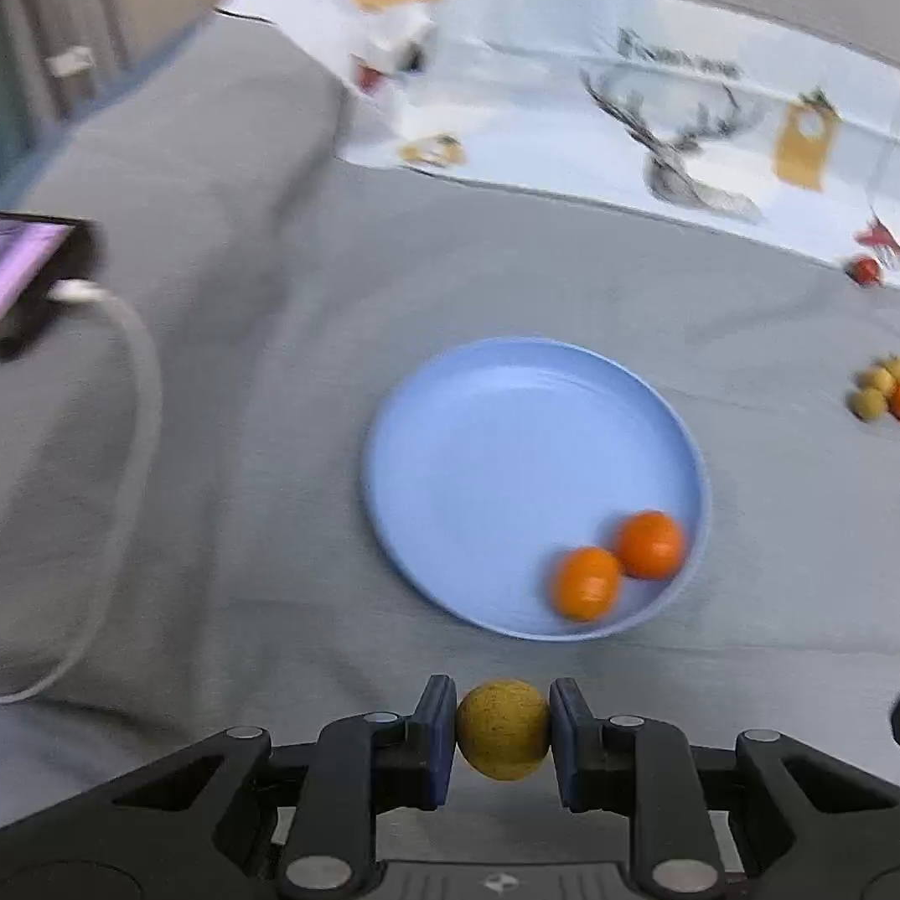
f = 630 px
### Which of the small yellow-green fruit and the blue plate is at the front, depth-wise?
small yellow-green fruit

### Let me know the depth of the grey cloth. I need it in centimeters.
40.5

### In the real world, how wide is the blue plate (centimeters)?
19.9

